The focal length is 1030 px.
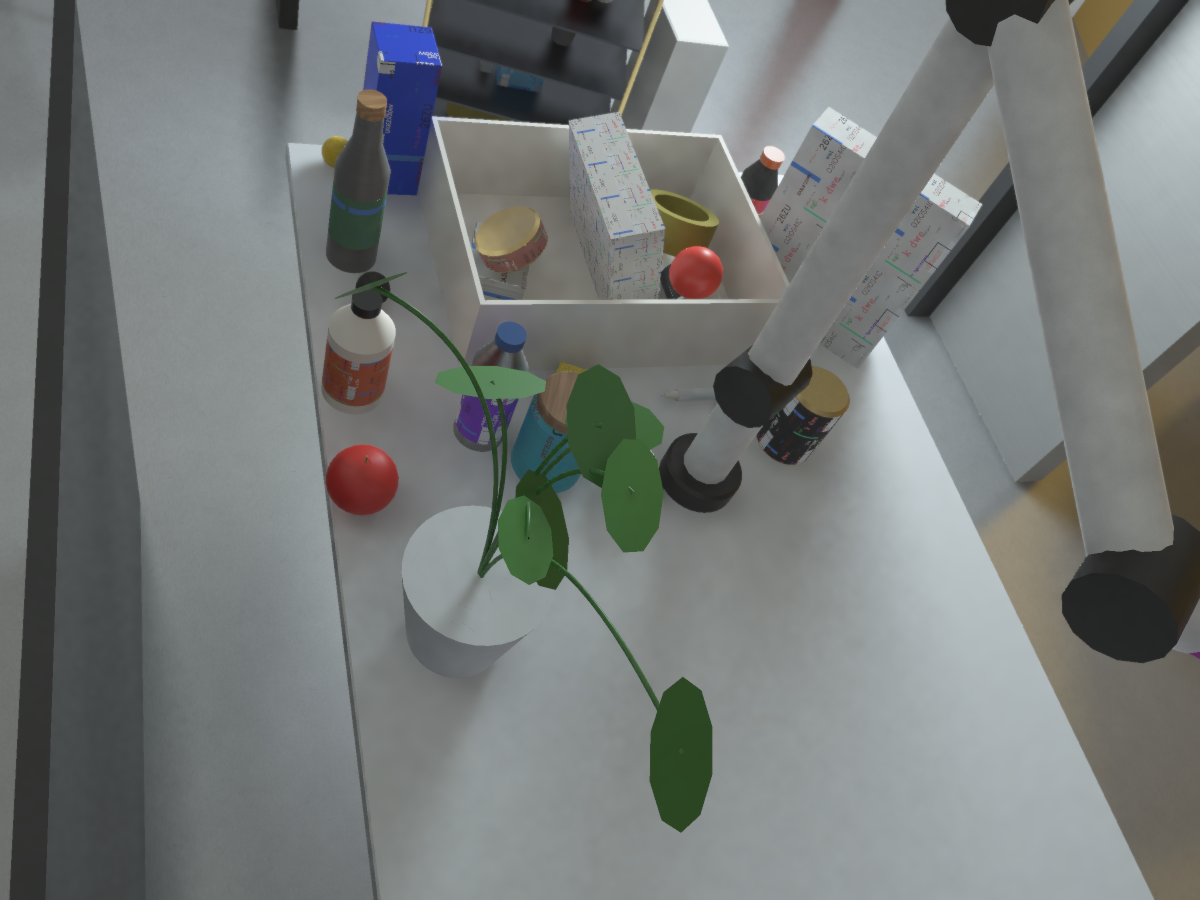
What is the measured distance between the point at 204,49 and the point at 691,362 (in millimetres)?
2045

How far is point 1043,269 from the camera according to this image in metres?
0.684

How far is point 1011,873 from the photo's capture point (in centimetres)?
104.0

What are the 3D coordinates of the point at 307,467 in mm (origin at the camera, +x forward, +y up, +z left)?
(2095, -36, 597)

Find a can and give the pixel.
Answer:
(511, 239)

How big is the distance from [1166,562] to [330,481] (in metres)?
0.724

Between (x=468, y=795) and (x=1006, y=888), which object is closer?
(x=468, y=795)

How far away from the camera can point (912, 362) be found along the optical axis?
2.819 metres

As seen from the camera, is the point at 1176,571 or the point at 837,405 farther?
the point at 837,405

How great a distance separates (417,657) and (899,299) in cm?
74.3

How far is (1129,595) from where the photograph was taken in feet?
2.109

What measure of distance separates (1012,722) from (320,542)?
52.53 inches

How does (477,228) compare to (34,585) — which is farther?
(477,228)

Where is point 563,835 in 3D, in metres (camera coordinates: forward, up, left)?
(0.931, -0.350, 0.033)

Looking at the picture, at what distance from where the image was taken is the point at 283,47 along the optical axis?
2.795 m

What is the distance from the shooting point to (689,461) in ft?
3.798

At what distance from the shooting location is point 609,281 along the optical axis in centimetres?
122.3

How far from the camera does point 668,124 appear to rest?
2736 millimetres
